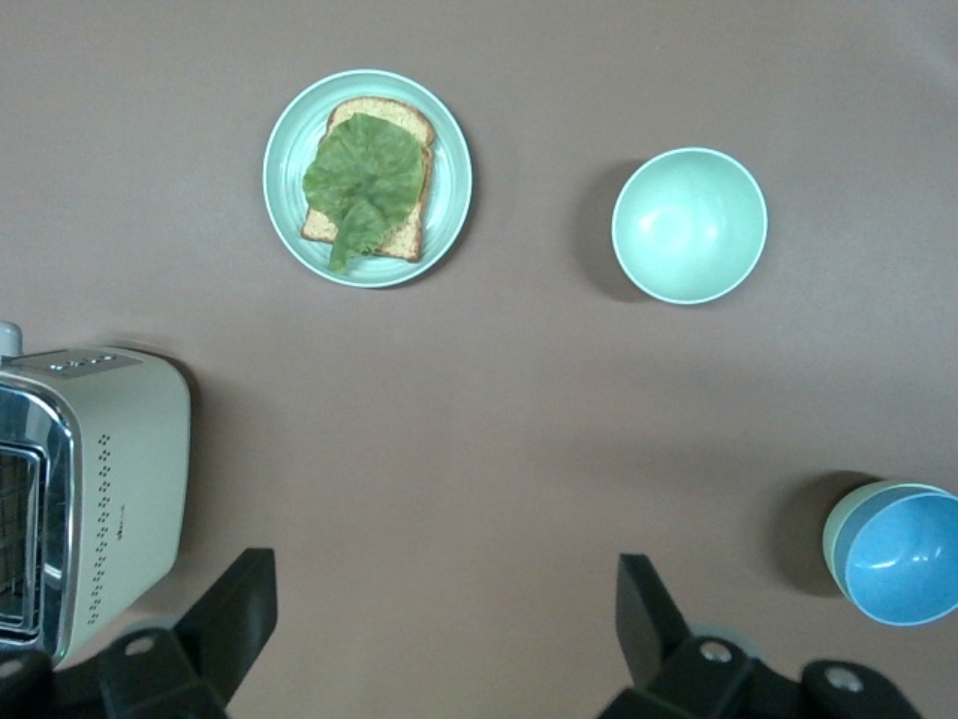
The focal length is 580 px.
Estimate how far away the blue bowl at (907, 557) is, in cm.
53.6
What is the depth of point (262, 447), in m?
0.612
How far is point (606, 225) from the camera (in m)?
0.563
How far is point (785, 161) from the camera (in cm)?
54.6
